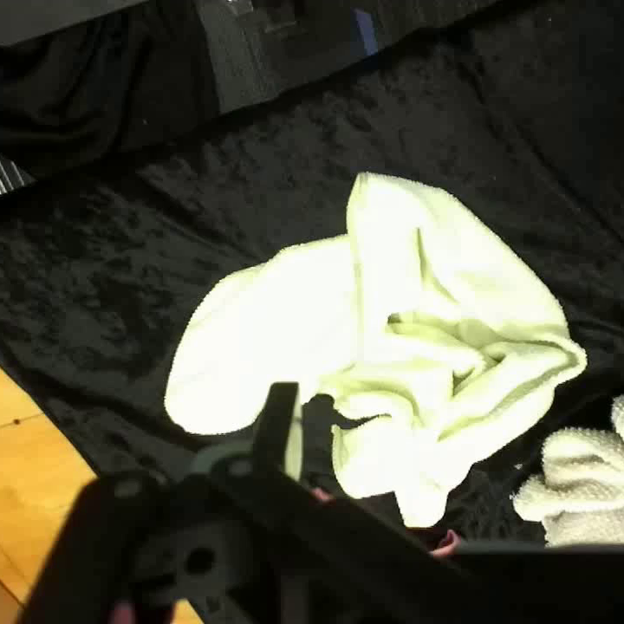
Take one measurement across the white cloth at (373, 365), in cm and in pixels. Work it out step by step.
True span ≈ 19.6 cm
Edge pixels: (268, 262), (472, 463)
Span in the image = √((472 − 268)² + (463 − 262)²) = 286 px
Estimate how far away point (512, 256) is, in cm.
37.6
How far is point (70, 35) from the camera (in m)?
1.29
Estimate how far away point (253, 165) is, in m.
0.40
